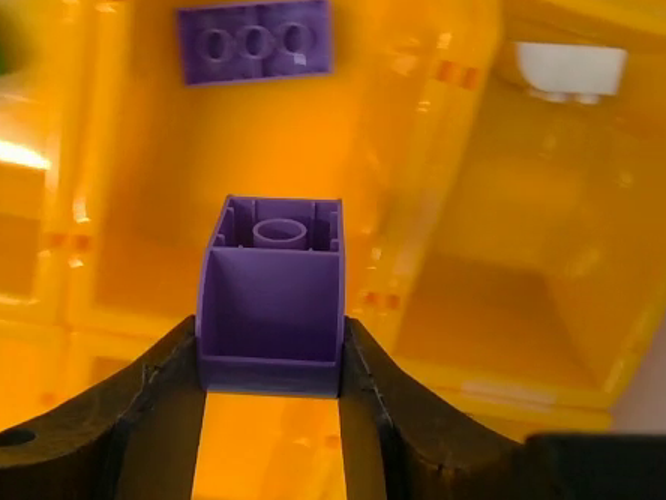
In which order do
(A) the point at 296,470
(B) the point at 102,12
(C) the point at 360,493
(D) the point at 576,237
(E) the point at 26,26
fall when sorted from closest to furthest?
(C) the point at 360,493 → (B) the point at 102,12 → (E) the point at 26,26 → (A) the point at 296,470 → (D) the point at 576,237

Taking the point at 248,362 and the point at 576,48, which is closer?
the point at 248,362

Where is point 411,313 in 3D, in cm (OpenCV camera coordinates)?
(3.8, 3.1, 28.9)

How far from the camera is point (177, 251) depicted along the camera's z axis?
0.921 ft

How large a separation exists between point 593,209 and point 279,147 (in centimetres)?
15.6

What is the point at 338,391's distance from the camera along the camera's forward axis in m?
0.130

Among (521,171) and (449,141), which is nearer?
(449,141)

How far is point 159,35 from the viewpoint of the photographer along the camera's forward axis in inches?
9.14

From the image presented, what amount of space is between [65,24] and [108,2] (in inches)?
0.62

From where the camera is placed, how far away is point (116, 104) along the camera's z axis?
7.54 inches

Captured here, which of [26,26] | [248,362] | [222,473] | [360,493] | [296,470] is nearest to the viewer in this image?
[360,493]

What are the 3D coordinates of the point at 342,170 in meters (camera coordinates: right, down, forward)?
(0.004, -0.038, 0.287)

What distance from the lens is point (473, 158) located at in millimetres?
296

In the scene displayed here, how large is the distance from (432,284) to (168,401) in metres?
0.234

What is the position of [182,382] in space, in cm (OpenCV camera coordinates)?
(-2.9, 2.5, 11.0)

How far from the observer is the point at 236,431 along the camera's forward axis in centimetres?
33.7

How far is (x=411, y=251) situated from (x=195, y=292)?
9.3 centimetres

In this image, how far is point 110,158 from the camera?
0.651ft

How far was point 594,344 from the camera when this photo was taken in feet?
0.904

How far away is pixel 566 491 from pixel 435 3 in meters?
0.204

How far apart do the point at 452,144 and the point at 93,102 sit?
4.89 inches

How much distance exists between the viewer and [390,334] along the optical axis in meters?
0.239

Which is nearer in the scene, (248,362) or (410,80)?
(248,362)
